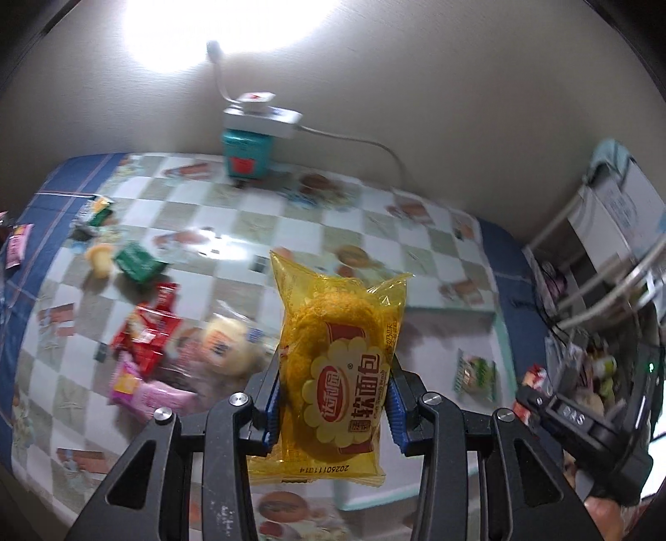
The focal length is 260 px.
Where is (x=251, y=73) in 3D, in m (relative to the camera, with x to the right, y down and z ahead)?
(-0.131, -0.345, 0.293)

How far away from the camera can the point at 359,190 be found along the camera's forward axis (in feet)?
1.50

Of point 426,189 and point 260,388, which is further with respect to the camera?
point 426,189

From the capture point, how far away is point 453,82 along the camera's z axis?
29.6 centimetres

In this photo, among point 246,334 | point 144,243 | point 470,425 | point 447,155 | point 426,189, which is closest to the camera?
point 470,425

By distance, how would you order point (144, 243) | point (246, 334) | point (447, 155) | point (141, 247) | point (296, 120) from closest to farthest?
point (246, 334) → point (141, 247) → point (144, 243) → point (296, 120) → point (447, 155)

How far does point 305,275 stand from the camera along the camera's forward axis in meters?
0.11

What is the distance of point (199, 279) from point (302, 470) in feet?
0.91

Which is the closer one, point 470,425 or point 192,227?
point 470,425

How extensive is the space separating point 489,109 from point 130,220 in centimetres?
65.2

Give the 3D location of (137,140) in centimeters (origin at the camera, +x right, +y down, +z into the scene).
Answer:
(-41.4, -31.0, 36.2)

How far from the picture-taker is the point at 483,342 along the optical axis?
35.7 cm

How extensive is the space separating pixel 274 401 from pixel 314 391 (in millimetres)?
14

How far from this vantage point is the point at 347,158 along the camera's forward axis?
447 millimetres

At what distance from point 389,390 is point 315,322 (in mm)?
38

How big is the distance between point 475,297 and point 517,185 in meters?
0.32

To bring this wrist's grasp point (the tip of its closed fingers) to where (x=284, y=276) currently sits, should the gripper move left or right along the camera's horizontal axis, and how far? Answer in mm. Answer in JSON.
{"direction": "left", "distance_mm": 19}

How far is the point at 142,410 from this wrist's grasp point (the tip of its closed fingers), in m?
0.20

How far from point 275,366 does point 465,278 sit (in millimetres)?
416

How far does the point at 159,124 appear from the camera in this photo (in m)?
0.34

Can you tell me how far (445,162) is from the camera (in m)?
0.44

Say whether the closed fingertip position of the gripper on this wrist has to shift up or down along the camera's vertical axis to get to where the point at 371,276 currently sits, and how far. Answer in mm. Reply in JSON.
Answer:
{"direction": "up", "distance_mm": 49}

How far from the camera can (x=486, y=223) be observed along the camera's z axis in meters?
0.55

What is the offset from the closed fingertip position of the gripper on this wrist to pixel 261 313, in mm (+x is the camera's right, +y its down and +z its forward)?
(-83, -3, 164)

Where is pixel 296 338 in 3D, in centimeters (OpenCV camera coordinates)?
(-1.2, 1.9, 8.9)

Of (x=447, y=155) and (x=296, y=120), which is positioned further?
(x=447, y=155)

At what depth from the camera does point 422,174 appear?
1.542 ft
